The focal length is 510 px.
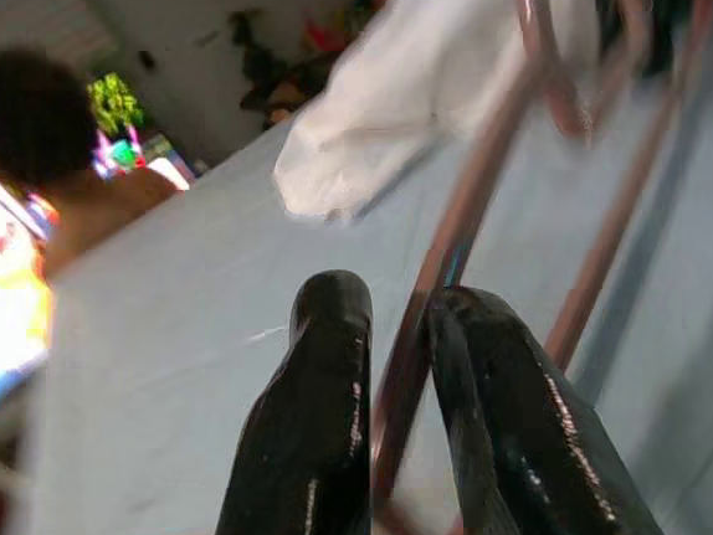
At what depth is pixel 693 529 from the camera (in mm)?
106

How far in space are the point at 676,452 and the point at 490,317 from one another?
7.7 cm

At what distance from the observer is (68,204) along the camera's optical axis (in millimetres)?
868

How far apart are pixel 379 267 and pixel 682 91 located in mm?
164

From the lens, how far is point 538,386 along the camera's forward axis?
65mm

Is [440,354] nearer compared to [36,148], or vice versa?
[440,354]

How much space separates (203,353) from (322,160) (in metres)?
0.18

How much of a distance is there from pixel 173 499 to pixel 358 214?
197 mm

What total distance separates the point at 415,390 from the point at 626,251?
117 millimetres

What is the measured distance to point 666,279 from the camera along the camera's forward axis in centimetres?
15.9

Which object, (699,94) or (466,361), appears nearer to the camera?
(466,361)

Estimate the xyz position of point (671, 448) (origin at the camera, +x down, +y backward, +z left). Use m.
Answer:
(0.044, -0.120, -0.076)

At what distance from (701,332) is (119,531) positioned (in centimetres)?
21.2

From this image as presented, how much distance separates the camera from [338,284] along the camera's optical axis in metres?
0.10

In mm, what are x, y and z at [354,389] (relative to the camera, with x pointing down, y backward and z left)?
(16, -67, 0)

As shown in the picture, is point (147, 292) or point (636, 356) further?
point (147, 292)

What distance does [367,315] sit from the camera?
87 mm

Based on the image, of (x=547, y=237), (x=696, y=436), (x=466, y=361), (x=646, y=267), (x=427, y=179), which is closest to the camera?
(x=466, y=361)

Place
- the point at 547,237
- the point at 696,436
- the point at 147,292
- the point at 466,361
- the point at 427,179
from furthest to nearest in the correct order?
the point at 147,292, the point at 427,179, the point at 547,237, the point at 696,436, the point at 466,361

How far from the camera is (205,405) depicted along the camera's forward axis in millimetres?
236

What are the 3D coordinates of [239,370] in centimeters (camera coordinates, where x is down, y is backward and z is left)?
(5.0, -24.7, 5.7)

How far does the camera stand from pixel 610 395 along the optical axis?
138 millimetres

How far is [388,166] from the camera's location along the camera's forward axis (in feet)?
1.20
